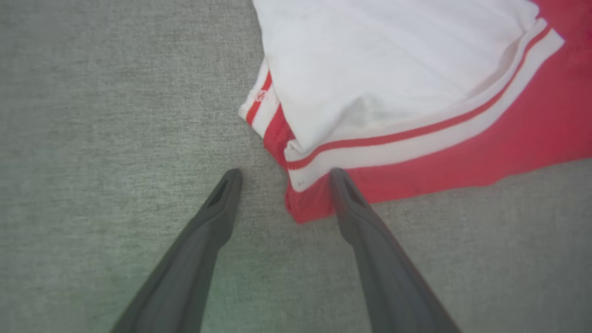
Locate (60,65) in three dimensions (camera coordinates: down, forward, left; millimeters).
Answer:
(-44, 101, 111)

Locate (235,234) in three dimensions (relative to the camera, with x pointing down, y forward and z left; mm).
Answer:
(33, 100, 27)

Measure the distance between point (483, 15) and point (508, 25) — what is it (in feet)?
0.050

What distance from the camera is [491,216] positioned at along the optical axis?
112mm

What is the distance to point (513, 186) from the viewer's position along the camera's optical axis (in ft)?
0.374

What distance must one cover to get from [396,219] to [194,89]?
11.2 cm

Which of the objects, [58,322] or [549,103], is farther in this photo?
[549,103]

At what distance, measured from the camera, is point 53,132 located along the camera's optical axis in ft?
0.319

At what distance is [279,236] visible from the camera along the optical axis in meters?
0.101

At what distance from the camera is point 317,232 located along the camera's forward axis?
103 millimetres

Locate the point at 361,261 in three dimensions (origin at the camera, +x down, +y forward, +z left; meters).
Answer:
(0.032, 0.071, -0.020)

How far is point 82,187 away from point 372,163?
0.130 meters

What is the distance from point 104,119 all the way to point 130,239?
55 millimetres

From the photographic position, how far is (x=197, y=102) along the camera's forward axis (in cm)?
10.3

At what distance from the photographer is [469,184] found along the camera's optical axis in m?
0.111

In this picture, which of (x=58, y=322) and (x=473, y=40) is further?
(x=473, y=40)

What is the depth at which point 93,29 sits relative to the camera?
0.344ft

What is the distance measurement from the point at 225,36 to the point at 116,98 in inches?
2.28

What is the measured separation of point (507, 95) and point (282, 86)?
0.375 feet

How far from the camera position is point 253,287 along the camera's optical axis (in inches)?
3.87
